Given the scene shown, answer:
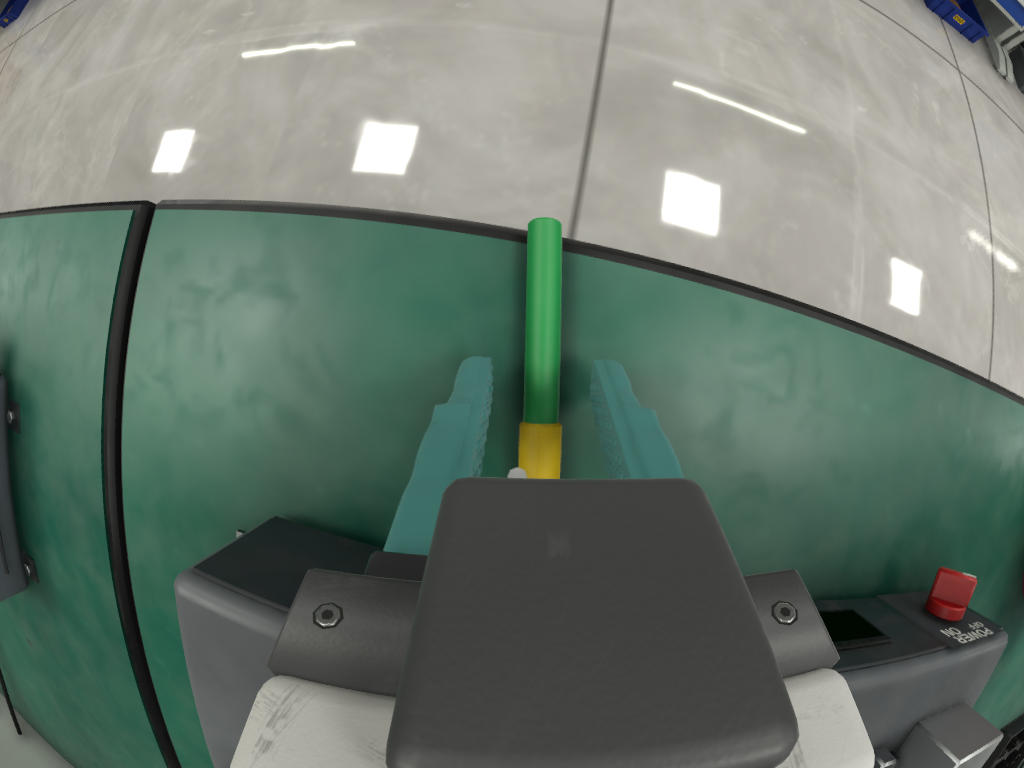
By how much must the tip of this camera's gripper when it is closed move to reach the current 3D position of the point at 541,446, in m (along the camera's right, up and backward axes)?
(0.000, -0.026, -0.001)

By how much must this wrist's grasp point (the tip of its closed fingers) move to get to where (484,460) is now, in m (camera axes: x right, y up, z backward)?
(-0.023, -0.035, -0.018)

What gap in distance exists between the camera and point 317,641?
0.050 m

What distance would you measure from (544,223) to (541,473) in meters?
0.098

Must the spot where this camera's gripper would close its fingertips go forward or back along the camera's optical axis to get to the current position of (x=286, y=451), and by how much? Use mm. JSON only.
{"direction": "forward", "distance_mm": 20}

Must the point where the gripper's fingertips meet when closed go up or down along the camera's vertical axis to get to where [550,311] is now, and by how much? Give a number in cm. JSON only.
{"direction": "up", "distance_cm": 2.6}

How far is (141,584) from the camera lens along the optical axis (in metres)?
0.196

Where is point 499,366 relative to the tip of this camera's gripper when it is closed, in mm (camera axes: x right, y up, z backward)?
(-16, 5, -16)

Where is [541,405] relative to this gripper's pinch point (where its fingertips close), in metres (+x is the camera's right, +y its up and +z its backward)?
(0.000, -0.011, -0.002)

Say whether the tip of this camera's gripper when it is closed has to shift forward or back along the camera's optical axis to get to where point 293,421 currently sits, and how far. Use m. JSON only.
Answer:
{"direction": "forward", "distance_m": 0.019}

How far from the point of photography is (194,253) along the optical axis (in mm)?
185

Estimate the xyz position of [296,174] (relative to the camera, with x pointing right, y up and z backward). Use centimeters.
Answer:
(-54.9, 53.4, -95.5)

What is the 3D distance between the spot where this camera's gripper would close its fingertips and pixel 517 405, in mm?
22

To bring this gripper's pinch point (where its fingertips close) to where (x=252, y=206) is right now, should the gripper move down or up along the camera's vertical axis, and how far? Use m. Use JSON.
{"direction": "up", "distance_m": 0.088}

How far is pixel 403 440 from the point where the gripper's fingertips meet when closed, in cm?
6.6

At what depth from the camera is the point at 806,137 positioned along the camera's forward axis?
3.004 feet

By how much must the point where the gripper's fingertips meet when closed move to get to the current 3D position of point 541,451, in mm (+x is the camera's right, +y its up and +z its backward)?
(0, -28, -1)

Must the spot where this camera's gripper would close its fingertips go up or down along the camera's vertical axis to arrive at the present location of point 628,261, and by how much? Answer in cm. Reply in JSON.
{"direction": "up", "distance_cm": 5.1}
